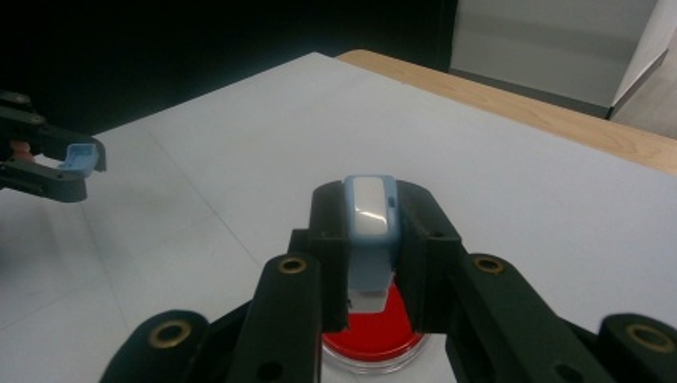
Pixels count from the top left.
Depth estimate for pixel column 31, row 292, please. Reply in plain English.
Looks like 257 millimeters.

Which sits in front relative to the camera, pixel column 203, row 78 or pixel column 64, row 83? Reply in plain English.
Looks like pixel column 64, row 83.

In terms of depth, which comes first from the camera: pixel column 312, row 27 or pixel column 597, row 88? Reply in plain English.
Pixel column 312, row 27 is the nearer one.

